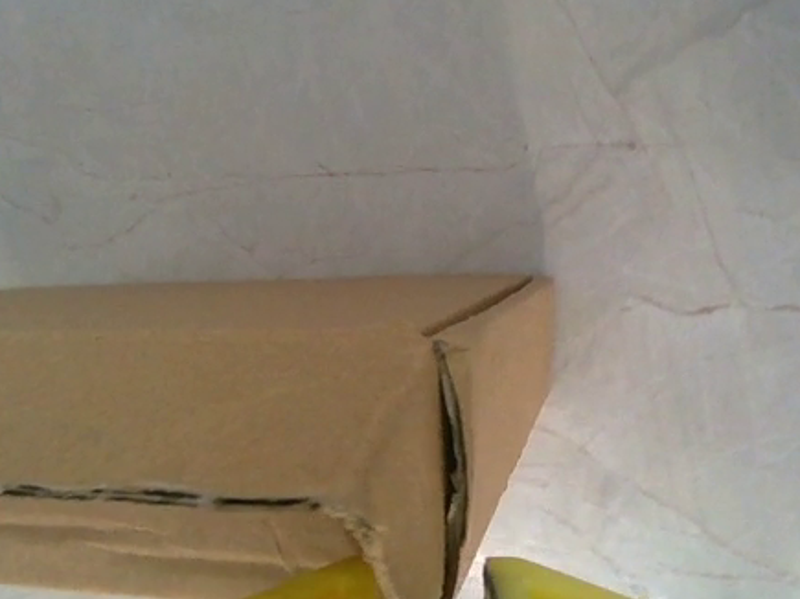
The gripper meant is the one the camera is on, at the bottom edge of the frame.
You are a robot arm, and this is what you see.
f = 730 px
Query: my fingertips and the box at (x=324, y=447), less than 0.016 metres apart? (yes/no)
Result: No
